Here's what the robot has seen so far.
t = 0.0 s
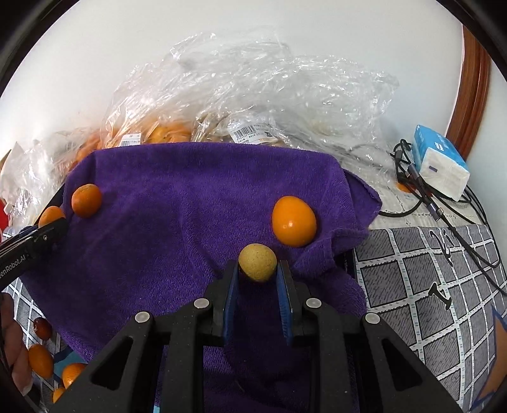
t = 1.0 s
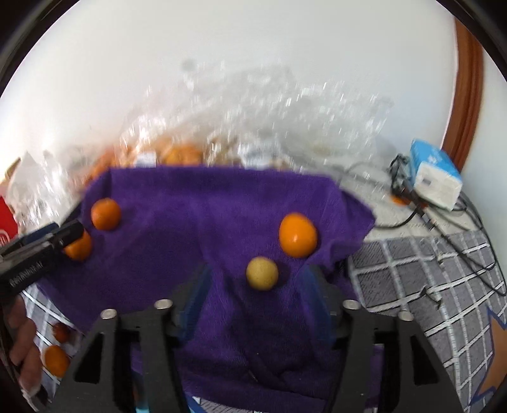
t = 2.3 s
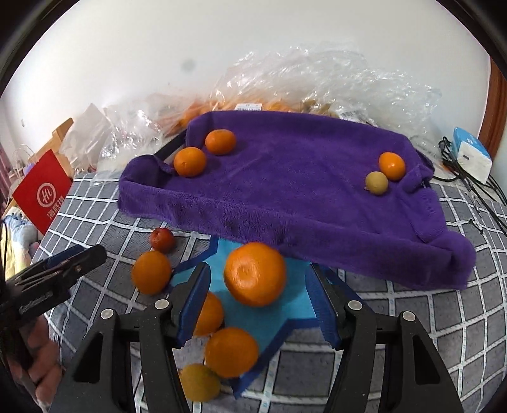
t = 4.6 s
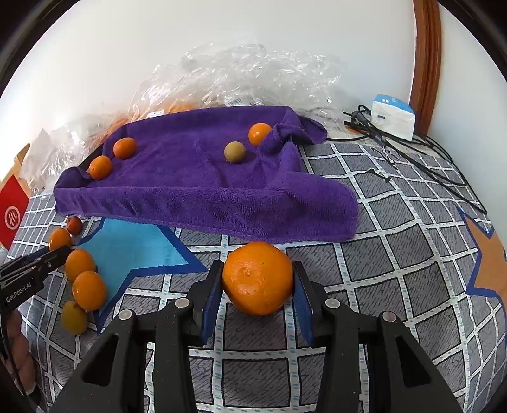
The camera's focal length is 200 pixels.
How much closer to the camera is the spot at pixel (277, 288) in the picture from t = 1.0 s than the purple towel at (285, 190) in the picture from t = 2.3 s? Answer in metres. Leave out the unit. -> 0.049
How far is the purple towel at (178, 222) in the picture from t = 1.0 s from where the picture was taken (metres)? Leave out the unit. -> 0.197
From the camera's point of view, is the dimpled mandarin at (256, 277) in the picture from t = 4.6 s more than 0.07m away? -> yes
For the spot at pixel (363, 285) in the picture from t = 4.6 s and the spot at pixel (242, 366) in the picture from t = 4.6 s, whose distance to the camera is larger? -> spot at pixel (363, 285) in the picture from t = 4.6 s
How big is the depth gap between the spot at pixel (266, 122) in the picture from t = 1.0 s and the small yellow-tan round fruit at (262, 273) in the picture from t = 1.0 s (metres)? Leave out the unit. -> 0.118
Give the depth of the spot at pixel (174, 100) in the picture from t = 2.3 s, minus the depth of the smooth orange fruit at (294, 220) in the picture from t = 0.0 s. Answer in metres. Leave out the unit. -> 0.203
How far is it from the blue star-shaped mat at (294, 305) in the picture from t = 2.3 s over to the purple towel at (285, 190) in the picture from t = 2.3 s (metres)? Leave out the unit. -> 0.112
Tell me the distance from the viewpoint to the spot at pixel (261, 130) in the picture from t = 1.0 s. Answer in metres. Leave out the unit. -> 0.252
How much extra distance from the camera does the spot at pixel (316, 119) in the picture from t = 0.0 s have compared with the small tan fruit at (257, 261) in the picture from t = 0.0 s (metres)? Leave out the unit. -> 0.122
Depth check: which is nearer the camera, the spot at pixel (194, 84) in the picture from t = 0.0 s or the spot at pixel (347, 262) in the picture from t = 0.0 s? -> spot at pixel (347, 262) in the picture from t = 0.0 s
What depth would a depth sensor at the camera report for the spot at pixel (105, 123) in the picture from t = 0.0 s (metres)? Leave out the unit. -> 0.230
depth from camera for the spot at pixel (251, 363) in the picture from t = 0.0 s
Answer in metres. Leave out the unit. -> 0.088
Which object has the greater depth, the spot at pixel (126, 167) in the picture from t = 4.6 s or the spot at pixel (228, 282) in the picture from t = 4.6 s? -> spot at pixel (126, 167) in the picture from t = 4.6 s
